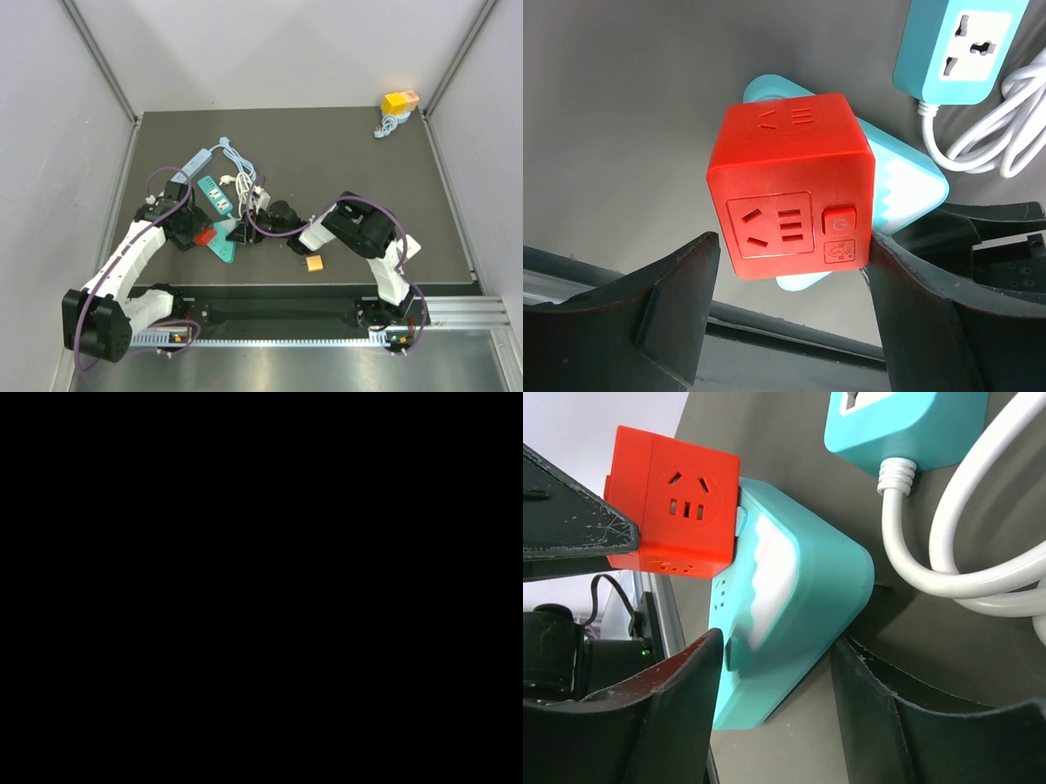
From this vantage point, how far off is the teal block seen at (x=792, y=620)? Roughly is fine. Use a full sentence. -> The range from the camera to the teal block seen at (x=792, y=620) is 11 cm.
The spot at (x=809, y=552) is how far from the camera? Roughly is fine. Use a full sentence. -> The distance between the lens and the spot at (x=809, y=552) is 10 cm.
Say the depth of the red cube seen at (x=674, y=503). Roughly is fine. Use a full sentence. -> From the lens, the red cube seen at (x=674, y=503) is about 15 cm away.
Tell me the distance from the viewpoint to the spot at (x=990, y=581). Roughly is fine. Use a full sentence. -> The camera is separated from the spot at (x=990, y=581) by 8 cm.
